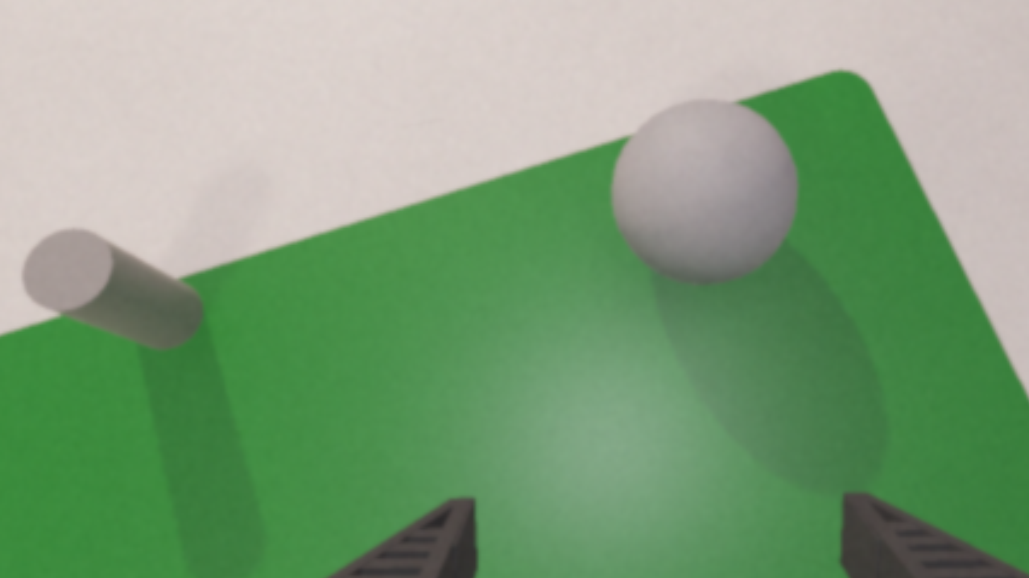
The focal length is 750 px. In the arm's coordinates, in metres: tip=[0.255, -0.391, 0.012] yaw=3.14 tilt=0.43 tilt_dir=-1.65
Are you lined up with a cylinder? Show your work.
Cylinder: at (109, 289)
Spot straight below the gripper: (634, 522)
Offset right in the image ≈ -0.142 m
Offset up in the image ≈ 0.063 m
Image right, in the arm's axes = (cos(yaw), sin(yaw)) = (cos(3.14), sin(3.14)) = (-1.000, 0.002)
Image up, in the arm's axes = (-sin(yaw), cos(yaw)) = (-0.002, -1.000)
Move = offset right × image right + offset up × image up = -0.142 × (-1.000, 0.002) + 0.063 × (-0.002, -1.000) = (0.142, -0.063) m
Target = tip + move = (0.255, -0.391) + (0.142, -0.063) = (0.397, -0.454) m
Distance to move = √(0.142² + (-0.063)²) = 0.155 m
Lined up (within 0.02 m)? 0.155 ≥ 0.02, so no
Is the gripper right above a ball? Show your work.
Ball: at (704, 192)
Spot straight below the gripper: (634, 522)
Offset right in the image ≈ 0.018 m
Offset up in the image ≈ 0.087 m
Image right, in the arm's axes = (cos(yaw), sin(yaw)) = (cos(3.14), sin(3.14)) = (-1.000, 0.002)
Image up, in the arm's axes = (-sin(yaw), cos(yaw)) = (-0.002, -1.000)
Move = offset right × image right + offset up × image up = 0.018 × (-1.000, 0.002) + 0.087 × (-0.002, -1.000) = (-0.018, -0.087) m
Target = tip + move = (0.255, -0.391) + (-0.018, -0.087) = (0.237, -0.478) m
Distance to move = √((-0.018)² + (-0.087)²) = 0.089 m
Lined up (within 0.02 m)? 0.089 ≥ 0.02, so no
